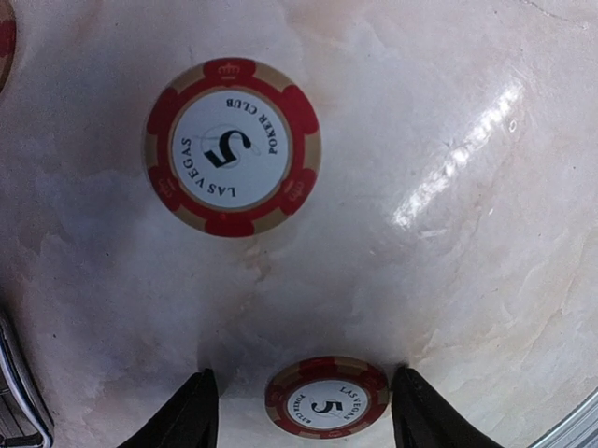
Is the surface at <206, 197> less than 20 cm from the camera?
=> yes
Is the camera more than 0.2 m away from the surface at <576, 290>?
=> no
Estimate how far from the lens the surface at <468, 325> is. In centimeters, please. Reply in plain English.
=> The estimated depth of the surface at <468, 325> from the camera is 8.8 cm.
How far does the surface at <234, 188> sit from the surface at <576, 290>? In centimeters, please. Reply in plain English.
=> The surface at <576, 290> and the surface at <234, 188> are 11.5 cm apart.
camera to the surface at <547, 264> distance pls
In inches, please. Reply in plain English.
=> The surface at <547, 264> sits 3.2 in from the camera.
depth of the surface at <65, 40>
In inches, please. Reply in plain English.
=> The camera is separated from the surface at <65, 40> by 2.4 in.
